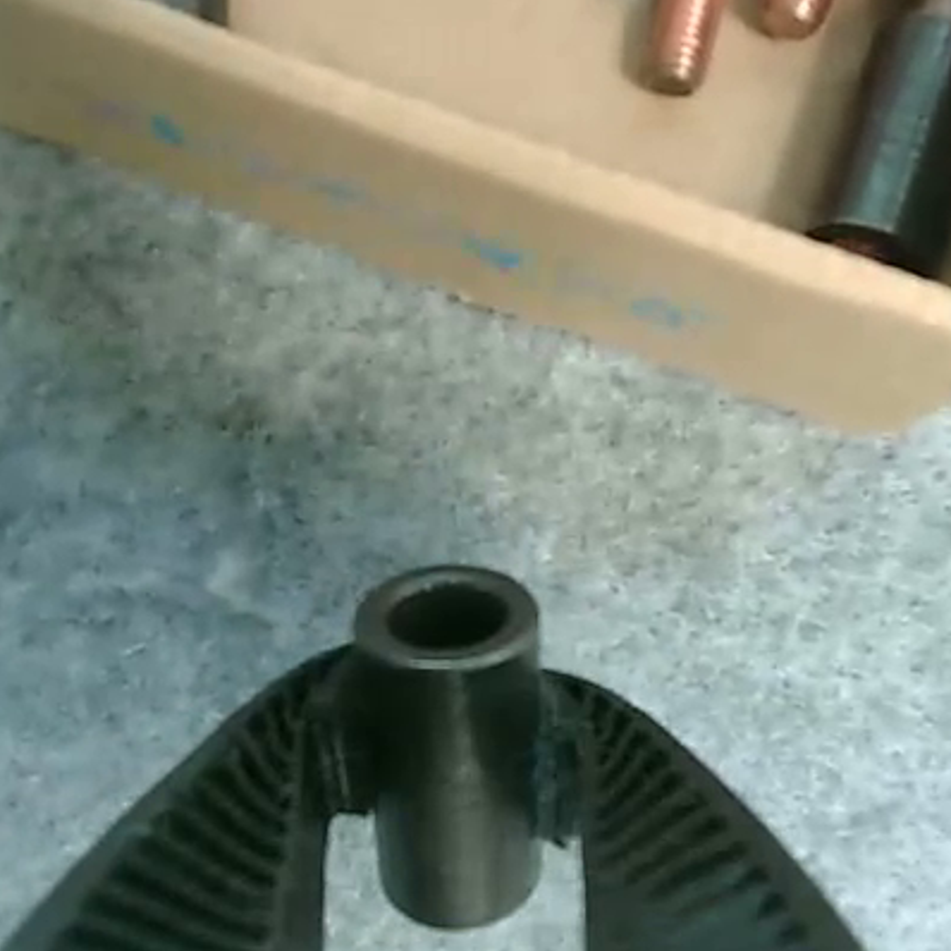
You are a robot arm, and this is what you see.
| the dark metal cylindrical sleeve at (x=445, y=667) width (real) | 1.8 cm. |
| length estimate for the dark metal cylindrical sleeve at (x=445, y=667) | 4.0 cm. |
